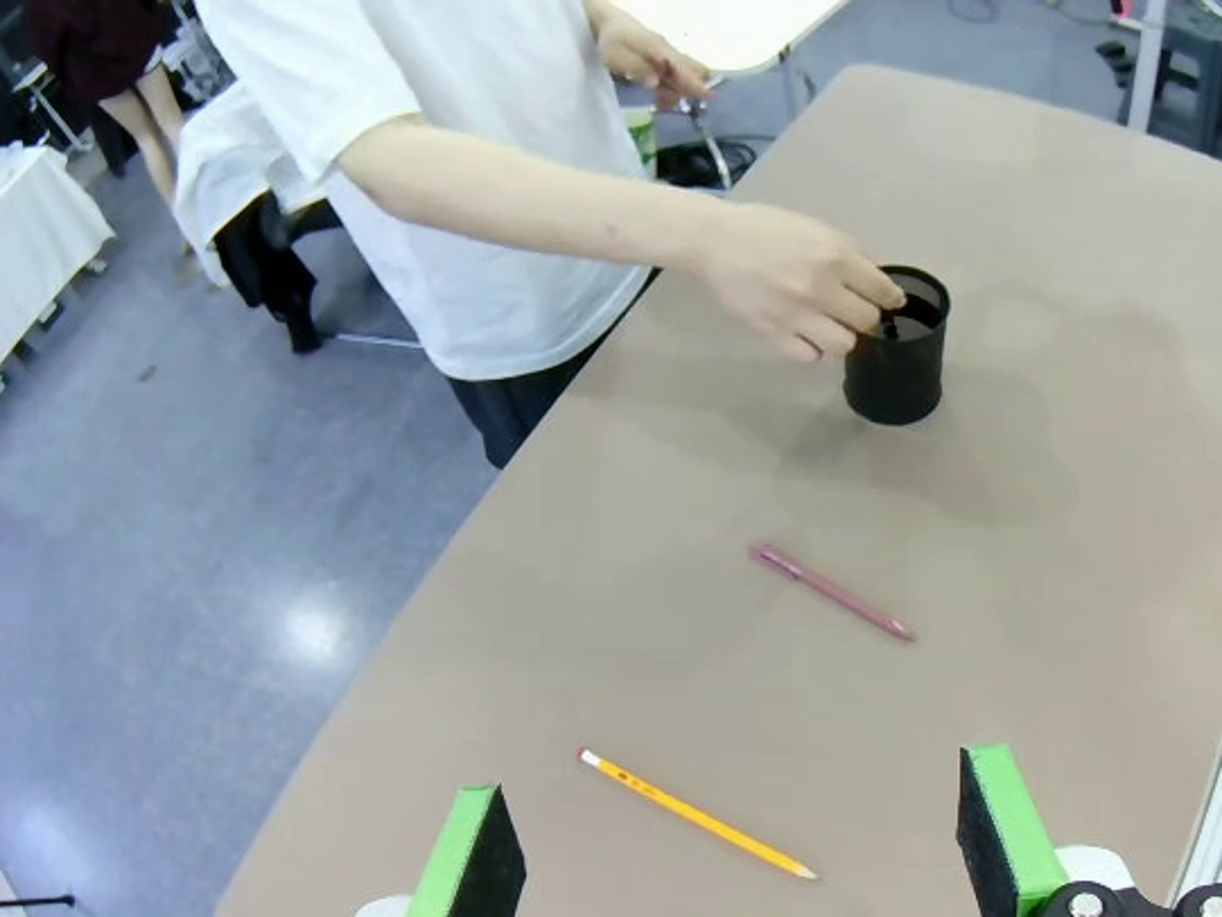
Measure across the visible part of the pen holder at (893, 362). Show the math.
Actual span ≈ 12.7 cm
Edge pixels: (888, 424), (904, 267)
Span in the image = sqrt((904 - 888)^2 + (424 - 267)^2) = 158 px
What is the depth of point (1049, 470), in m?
0.612
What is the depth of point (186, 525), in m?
2.023
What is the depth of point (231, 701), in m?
1.726
